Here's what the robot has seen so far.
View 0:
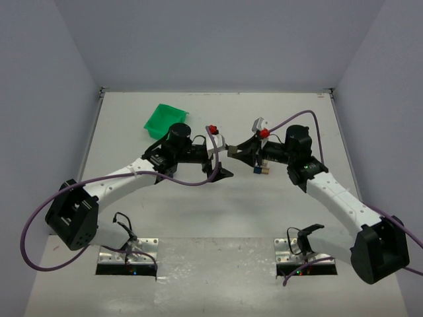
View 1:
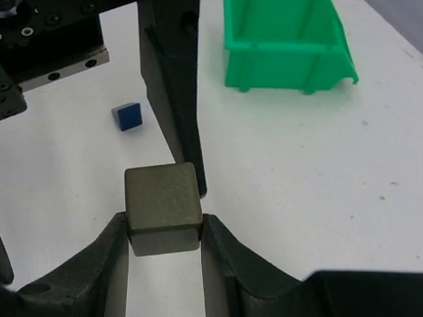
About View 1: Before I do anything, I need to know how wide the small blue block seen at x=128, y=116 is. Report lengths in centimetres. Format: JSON {"result_cm": 3.3}
